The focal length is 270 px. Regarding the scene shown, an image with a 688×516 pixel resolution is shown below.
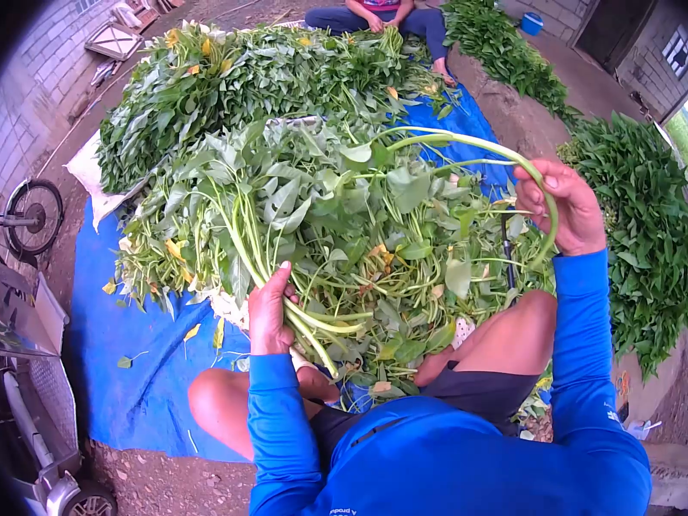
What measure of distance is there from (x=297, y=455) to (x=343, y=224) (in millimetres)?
536

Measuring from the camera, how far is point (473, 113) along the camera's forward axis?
110.0cm

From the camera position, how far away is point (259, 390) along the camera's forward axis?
1.123 feet

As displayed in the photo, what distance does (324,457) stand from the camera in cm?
36.1

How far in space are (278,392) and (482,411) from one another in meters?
0.404

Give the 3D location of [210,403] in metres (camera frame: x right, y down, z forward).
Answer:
(-0.210, 0.220, 0.325)

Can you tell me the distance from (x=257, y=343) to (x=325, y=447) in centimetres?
23.3

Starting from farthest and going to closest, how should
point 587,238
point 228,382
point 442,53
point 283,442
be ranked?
point 442,53
point 228,382
point 283,442
point 587,238

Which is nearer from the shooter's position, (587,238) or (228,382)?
(587,238)

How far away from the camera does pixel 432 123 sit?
108.1cm

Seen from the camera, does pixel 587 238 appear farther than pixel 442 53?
No

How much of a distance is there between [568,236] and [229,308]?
88.8 centimetres

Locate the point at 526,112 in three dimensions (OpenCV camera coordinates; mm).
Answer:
(753, -626, 791)

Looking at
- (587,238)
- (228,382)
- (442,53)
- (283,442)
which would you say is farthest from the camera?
(442,53)

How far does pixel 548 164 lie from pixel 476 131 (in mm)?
1069

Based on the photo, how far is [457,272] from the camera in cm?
36.3

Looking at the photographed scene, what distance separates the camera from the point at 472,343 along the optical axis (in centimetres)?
52.0

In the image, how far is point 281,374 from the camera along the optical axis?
1.168 feet

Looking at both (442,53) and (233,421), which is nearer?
(233,421)

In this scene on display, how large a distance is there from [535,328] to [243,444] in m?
0.541

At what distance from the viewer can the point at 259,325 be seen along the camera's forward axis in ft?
1.200

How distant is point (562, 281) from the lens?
0.278 metres

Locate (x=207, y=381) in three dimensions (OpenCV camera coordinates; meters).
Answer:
(-0.224, 0.195, 0.351)
